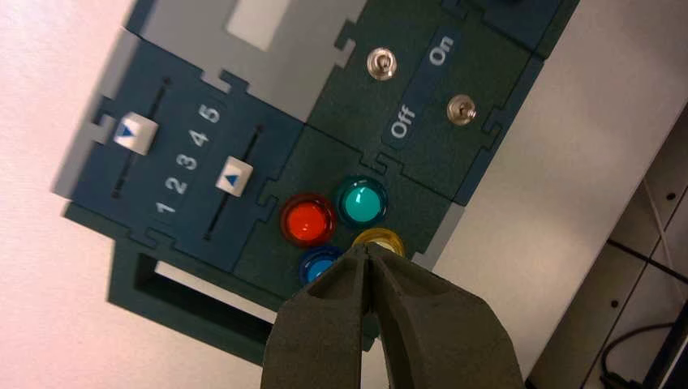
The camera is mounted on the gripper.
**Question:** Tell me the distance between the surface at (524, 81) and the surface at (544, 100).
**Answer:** ~11.2 cm

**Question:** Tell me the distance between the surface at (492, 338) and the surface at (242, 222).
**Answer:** ~16.3 cm

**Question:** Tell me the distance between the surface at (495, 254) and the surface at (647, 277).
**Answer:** ~25.1 cm

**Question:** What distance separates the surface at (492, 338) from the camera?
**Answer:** ~7.1 cm

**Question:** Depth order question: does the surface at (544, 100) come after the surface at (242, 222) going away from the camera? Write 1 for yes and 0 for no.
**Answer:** 1

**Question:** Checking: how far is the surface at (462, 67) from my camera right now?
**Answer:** ~20.4 cm

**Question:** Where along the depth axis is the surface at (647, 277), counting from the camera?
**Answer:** ~41.5 cm

